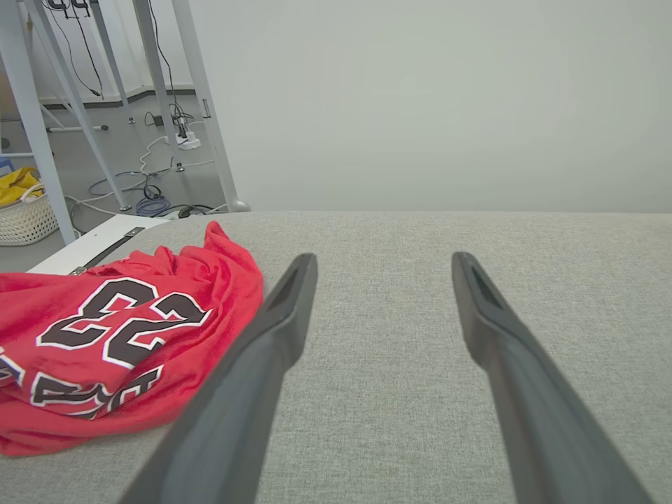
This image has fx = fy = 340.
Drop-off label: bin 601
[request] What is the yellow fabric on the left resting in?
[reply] The yellow fabric is in a pale woven basket on the floor.
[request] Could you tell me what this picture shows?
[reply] Two grey gripper fingers reach over a grey fabric-covered surface with a crumpled red sports jersey on the left, with a white panel and floor cables behind.
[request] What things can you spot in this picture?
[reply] Red jersey, gripper fingers, grey surface, white panel, cables, woven basket
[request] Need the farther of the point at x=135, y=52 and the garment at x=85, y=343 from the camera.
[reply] point at x=135, y=52
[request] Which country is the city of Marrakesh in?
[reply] Morocco
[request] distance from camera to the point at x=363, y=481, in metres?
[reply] 0.201
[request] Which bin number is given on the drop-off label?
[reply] Bin 601
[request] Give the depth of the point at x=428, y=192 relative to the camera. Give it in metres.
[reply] 0.674
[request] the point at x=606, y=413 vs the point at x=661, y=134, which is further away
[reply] point at x=661, y=134
